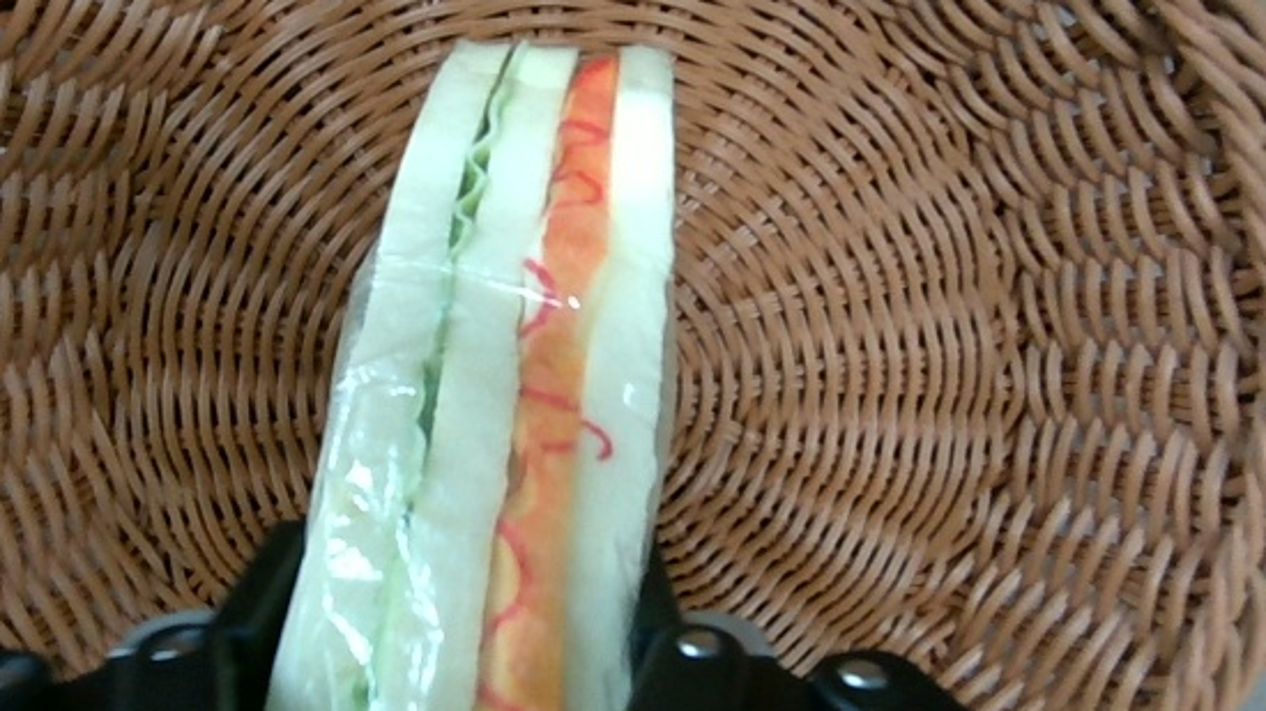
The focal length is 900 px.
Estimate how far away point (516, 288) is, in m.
0.142
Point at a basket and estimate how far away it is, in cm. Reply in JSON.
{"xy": [956, 21], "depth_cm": 18.8}
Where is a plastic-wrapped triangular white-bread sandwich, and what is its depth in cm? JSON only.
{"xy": [450, 668], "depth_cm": 11.8}
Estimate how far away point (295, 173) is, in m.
0.205
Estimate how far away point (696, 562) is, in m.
0.220
